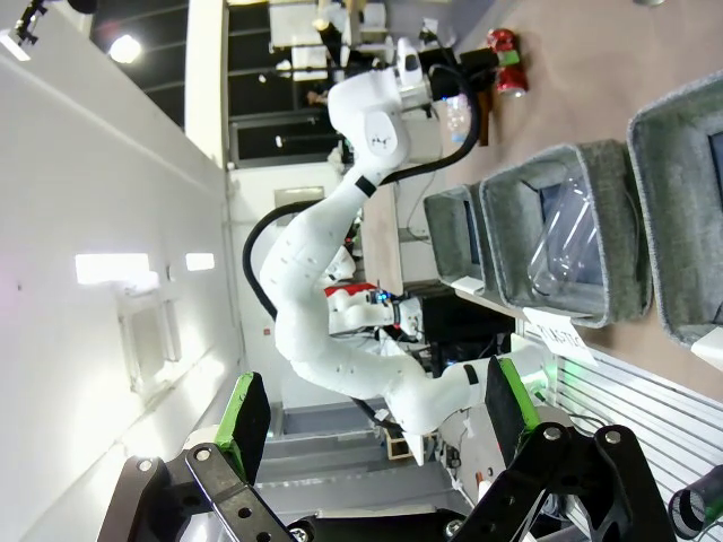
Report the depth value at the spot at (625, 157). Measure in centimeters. around 37.6cm
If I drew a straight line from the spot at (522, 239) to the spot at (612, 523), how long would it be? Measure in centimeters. around 62.5cm
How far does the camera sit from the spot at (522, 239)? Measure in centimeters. around 64.1cm
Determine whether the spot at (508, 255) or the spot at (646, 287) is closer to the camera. the spot at (646, 287)
